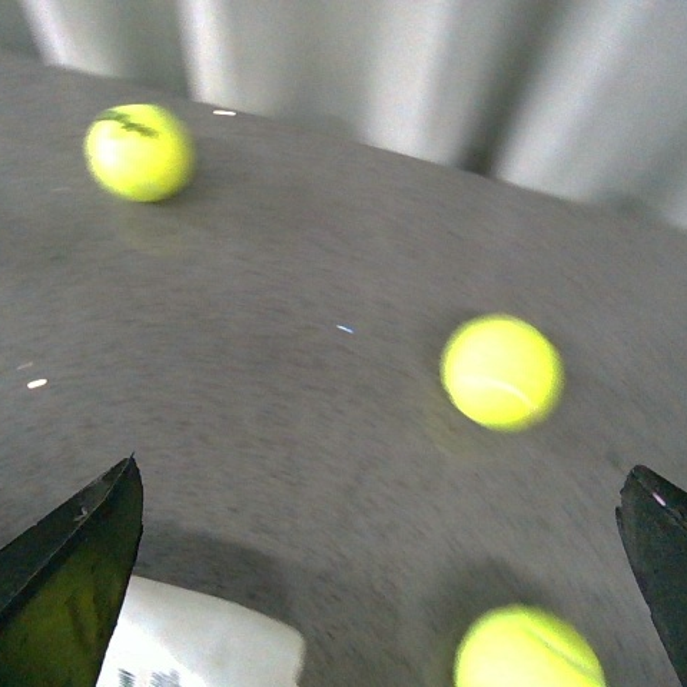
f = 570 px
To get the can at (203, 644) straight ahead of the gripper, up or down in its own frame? Down.
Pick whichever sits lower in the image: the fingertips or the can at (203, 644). The can at (203, 644).
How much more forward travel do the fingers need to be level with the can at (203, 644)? About 70 millimetres.
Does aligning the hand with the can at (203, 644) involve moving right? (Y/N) N.
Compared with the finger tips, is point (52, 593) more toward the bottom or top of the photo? Bottom.
